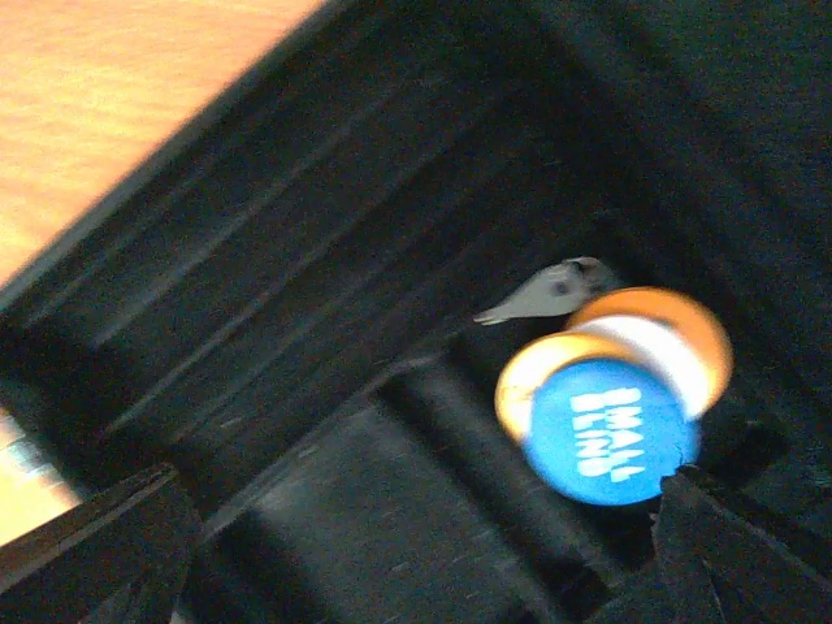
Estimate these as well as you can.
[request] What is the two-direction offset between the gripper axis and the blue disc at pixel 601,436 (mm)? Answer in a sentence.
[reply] Shift 54 millimetres to the right and 29 millimetres down.
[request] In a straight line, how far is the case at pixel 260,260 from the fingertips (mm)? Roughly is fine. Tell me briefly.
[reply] About 107 millimetres from the case at pixel 260,260.
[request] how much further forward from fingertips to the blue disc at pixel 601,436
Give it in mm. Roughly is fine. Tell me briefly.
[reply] 52 millimetres more.
